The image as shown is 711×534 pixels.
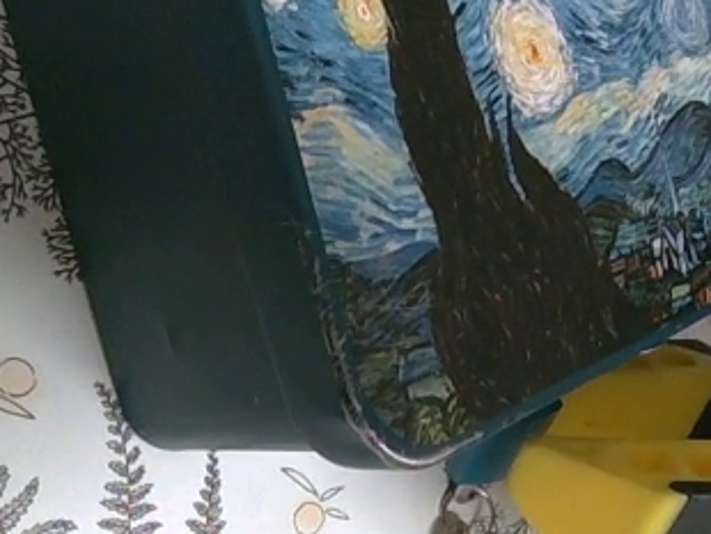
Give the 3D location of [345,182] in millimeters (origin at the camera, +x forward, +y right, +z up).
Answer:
(130, -1, 12)

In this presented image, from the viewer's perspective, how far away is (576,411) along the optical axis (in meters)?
0.23

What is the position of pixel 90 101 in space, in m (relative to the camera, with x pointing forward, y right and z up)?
(0.160, -0.045, 0.028)

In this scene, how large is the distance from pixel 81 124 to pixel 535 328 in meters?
0.09

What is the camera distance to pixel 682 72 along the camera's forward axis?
0.20 metres

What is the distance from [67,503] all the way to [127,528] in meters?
0.01

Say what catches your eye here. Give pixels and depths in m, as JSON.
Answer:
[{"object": "box", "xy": [471, 76], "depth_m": 0.150}]

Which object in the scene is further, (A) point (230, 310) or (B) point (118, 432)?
(B) point (118, 432)

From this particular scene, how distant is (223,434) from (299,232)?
47mm

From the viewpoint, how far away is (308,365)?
0.419 ft

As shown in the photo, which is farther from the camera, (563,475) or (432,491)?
(432,491)

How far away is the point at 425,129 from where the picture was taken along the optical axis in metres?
0.14

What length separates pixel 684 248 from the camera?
186mm

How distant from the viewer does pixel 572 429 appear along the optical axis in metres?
0.23

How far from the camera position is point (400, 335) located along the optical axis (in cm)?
13.3

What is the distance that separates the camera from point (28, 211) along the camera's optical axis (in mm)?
176

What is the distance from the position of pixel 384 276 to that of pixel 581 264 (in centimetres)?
4.8

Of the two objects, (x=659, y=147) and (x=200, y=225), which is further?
(x=659, y=147)
